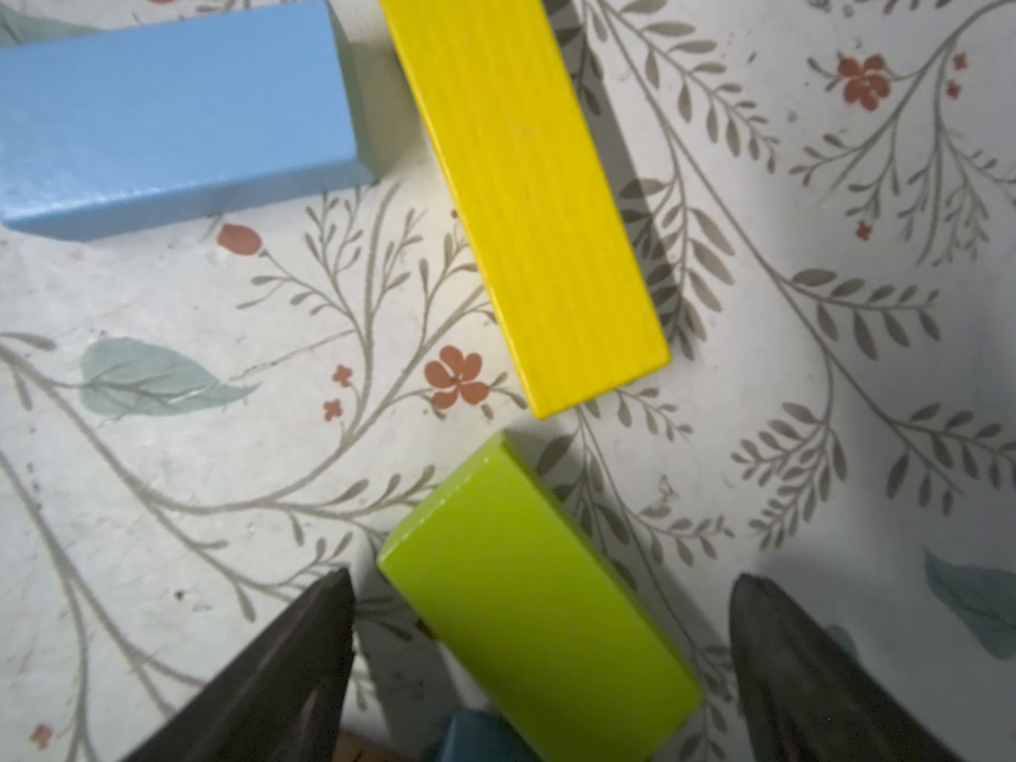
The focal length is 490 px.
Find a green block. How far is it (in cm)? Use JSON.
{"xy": [538, 617], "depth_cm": 9.2}
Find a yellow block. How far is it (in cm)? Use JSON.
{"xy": [474, 40], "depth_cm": 9.3}
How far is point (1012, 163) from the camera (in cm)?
12.0
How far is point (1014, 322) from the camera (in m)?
0.119
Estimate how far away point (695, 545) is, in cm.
11.0
